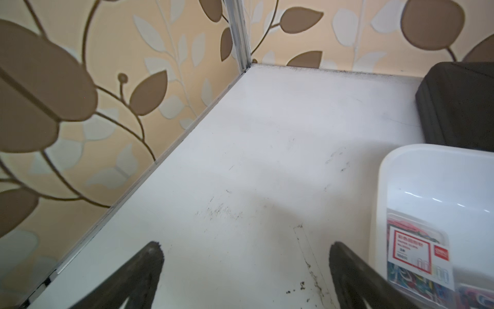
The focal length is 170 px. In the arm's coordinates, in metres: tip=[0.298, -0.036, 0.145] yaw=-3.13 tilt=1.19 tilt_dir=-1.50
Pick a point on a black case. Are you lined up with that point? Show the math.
Black case: at (448, 104)
Where the gripper would land if lowered vertically: (263, 284)
Offset right in the image ≈ 0.265 m
Offset up in the image ≈ 0.174 m
Image right, in the arm's axes = (cos(yaw), sin(yaw)) = (cos(-3.13), sin(-3.13)) = (-1.000, -0.012)
Image up, in the arm's axes = (-sin(yaw), cos(yaw)) = (0.012, -1.000)
Move = offset right * image right + offset up * image up = 0.265 * (-1.000, -0.012) + 0.174 * (0.012, -1.000) = (-0.263, -0.177) m
Target = tip + move = (0.298, -0.036) + (-0.263, -0.177) = (0.035, -0.213) m
Length of the move = sqrt((-0.263)^2 + (-0.177)^2) = 0.317 m
Lined up (within 0.02 m)? 0.317 >= 0.02, so no
